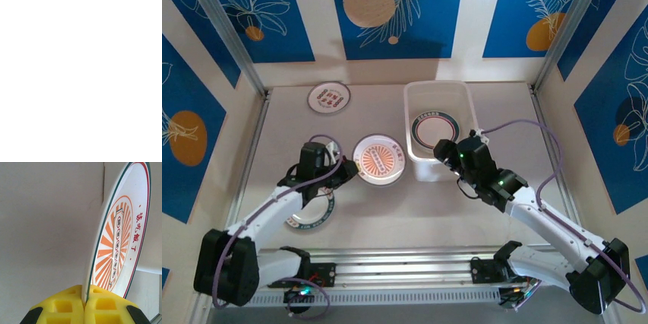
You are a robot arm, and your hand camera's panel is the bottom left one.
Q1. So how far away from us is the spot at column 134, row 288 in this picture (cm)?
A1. 43.0

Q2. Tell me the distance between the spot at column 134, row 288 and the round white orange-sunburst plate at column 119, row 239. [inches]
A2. 13.6

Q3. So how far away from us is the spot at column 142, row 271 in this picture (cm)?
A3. 48.2

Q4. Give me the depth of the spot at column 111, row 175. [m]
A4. 0.296

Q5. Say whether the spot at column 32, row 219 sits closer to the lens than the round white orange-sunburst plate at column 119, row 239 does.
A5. nope

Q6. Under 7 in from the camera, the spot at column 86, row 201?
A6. nope

